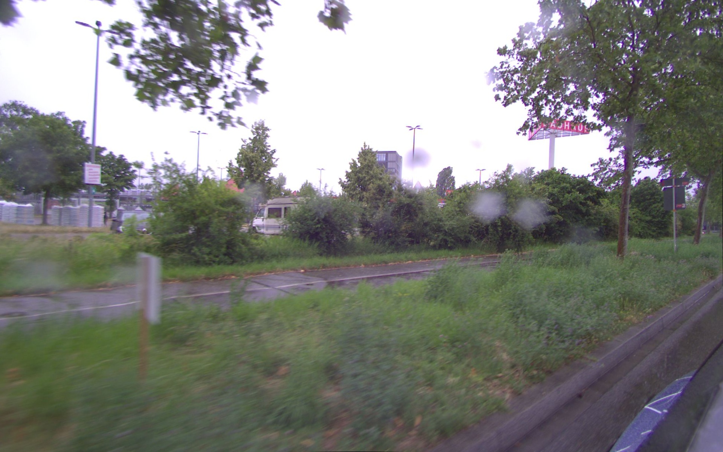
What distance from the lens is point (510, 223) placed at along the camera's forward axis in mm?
17900

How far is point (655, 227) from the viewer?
3962 cm

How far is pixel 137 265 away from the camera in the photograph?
8.96 m

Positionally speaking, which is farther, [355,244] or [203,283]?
[355,244]

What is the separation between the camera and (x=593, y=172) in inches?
974

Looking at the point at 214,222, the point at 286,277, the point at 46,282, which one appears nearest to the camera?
the point at 46,282

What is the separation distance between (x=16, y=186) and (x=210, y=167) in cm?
2235

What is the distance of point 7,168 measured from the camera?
77.8ft

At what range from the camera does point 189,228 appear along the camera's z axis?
10.2 metres

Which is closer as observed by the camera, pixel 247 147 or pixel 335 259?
pixel 335 259

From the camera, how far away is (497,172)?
18.7 meters

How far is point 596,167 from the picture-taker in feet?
81.5

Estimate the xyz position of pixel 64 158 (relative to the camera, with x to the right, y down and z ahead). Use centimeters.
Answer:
(-1961, -405, 2506)

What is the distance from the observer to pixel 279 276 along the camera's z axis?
31.2 feet

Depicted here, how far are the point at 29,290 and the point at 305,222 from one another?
7.54 meters

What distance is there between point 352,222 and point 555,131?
231 ft

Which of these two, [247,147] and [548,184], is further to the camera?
[548,184]

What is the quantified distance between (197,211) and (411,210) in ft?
27.4

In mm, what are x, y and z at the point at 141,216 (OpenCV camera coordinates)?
(-6312, -134, 10935)

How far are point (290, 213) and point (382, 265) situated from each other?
11.9ft

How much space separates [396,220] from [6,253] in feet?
37.0

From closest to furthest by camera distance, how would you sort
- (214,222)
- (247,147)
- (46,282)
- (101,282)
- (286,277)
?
(46,282) → (101,282) → (286,277) → (214,222) → (247,147)

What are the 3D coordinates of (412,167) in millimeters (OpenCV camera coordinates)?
(6720, -6191, 44688)
